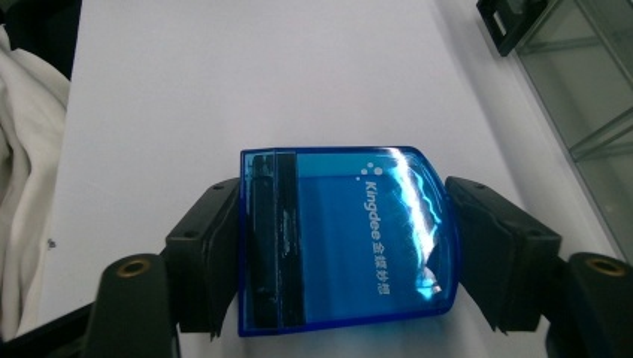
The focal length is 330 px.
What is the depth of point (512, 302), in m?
0.066
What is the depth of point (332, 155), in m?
0.086
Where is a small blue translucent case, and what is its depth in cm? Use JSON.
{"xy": [350, 249], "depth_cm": 7.8}
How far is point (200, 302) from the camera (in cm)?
6.5
